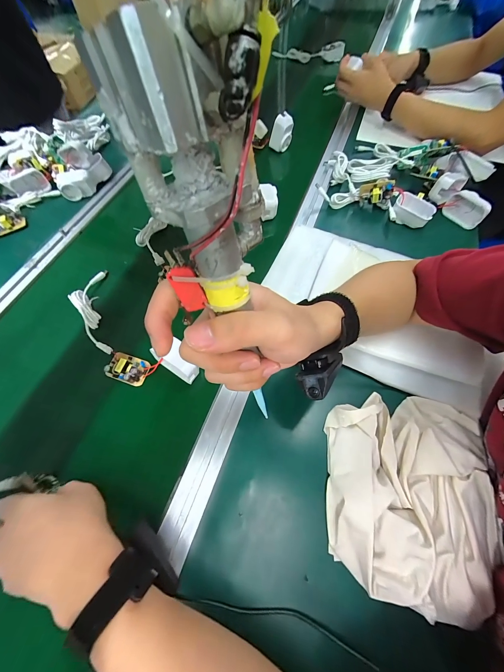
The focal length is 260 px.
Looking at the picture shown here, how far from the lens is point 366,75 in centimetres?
62.5

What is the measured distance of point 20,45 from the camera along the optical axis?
77.9cm

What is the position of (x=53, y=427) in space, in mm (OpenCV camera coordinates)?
(-267, 123, 350)

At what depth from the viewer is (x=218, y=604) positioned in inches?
10.15

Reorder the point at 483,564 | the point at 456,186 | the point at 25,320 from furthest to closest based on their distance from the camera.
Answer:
the point at 456,186, the point at 25,320, the point at 483,564

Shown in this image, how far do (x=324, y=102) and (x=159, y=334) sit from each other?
1.098 metres

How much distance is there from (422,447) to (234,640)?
24.8cm

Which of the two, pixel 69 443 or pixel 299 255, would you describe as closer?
pixel 69 443

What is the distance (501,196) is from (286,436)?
2.967 feet

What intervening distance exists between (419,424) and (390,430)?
0.033m

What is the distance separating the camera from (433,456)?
0.890 feet

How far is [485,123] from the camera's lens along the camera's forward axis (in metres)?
0.553

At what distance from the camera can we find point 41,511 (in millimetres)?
230

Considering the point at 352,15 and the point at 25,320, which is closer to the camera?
the point at 25,320

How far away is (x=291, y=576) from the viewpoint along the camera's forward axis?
0.885 ft

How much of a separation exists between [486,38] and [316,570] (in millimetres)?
1294

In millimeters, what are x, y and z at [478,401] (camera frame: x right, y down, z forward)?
(283, 81, 325)

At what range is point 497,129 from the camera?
1.823 ft

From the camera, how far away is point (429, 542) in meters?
0.232

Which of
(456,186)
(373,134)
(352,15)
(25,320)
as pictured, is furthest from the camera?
(352,15)

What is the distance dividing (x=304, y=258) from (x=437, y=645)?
491 mm

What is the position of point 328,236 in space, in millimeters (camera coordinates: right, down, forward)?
(144, -186, 489)

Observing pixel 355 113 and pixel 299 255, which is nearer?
pixel 299 255
